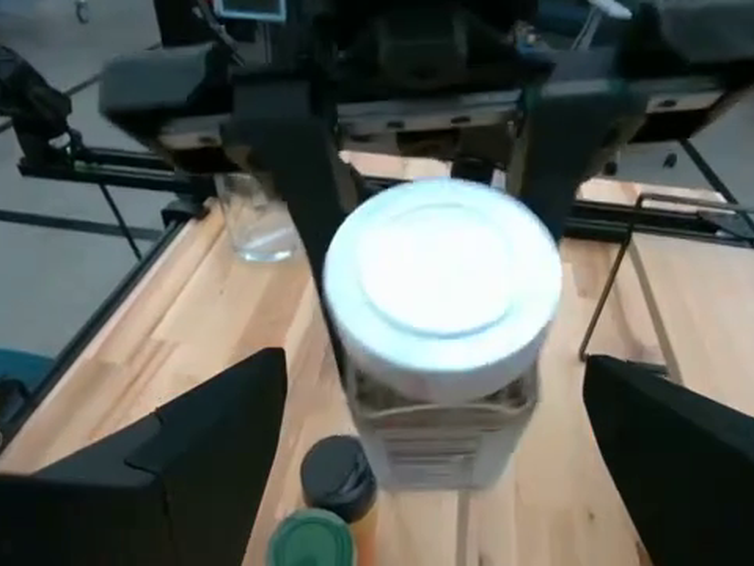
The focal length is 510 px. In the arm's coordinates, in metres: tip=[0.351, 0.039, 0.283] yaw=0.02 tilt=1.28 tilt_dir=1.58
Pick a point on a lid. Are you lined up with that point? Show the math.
Lid: at (442, 275)
Where the gripper would land if it went straight down: (439, 374)
Offset right in the image ≈ -0.001 m
Offset up in the image ≈ 0.002 m
Image right, in the arm's axes = (cos(yaw), sin(yaw)) = (cos(0.02), sin(0.02)) = (1.000, 0.020)
Image up, in the arm's axes = (-sin(yaw), cos(yaw)) = (-0.020, 1.000)
Move = offset right * image right + offset up * image up = -0.001 * (1.000, 0.020) + 0.002 * (-0.020, 1.000) = (-0.001, 0.002) m
Goal = tip + move = (0.351, 0.039) + (-0.001, 0.002) = (0.350, 0.041) m
Length of the move = sqrt((-0.001)^2 + 0.002^2) = 0.002 m
Lined up (within 0.02 m)? 0.002 < 0.02, so yes
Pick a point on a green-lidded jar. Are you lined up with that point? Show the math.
Green-lidded jar: at (313, 541)
Where the gripper would land if it went straight down: (439, 374)
Offset right in the image ≈ -0.044 m
Offset up in the image ≈ 0.053 m (as if seen from straight overhead; perspective puts the point's pixel below the landing spot)
Image right, in the arm's axes = (cos(yaw), sin(yaw)) = (cos(0.02), sin(0.02)) = (1.000, 0.020)
Image up, in the arm's axes = (-sin(yaw), cos(yaw)) = (-0.020, 1.000)
Move = offset right * image right + offset up * image up = -0.044 * (1.000, 0.020) + 0.053 * (-0.020, 1.000) = (-0.045, 0.052) m
Goal = tip + move = (0.351, 0.039) + (-0.045, 0.052) = (0.306, 0.091) m
Length of the move = sqrt((-0.045)^2 + 0.052^2) = 0.069 m
Lined up (within 0.02 m)? 0.069 >= 0.02, so no
